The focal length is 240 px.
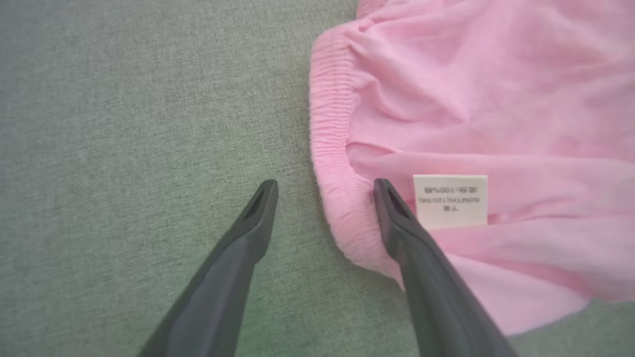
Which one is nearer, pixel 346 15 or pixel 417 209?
pixel 417 209

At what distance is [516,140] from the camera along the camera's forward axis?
115 millimetres

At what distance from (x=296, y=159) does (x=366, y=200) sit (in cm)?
3.8

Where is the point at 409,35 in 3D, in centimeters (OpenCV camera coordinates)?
(4.5, -6.3, 11.3)

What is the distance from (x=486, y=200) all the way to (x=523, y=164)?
1.00 inches

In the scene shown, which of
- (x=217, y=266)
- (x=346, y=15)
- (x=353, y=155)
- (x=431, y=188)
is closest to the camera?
(x=217, y=266)

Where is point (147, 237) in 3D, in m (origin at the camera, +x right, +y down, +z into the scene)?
(-0.075, 0.031, 0.108)

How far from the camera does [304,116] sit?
0.408ft

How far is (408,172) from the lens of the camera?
0.108 metres

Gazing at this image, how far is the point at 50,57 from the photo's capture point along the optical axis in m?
0.129

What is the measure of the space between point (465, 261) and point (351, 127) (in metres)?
0.074

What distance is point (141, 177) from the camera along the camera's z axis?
114 millimetres

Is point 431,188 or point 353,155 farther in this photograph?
point 353,155

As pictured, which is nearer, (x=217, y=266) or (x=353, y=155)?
(x=217, y=266)

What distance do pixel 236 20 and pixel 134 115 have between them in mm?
77

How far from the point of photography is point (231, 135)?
0.120 m

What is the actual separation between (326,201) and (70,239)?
0.118m

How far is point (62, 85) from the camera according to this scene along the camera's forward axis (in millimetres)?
125

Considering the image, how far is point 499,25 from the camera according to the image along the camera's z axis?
0.129 meters

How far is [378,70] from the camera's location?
10.8 centimetres

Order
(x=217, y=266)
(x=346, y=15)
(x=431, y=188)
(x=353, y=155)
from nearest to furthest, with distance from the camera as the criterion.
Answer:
(x=217, y=266), (x=431, y=188), (x=353, y=155), (x=346, y=15)

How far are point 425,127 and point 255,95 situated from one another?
88 millimetres

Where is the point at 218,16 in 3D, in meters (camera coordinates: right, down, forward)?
(-0.057, -0.090, 0.140)
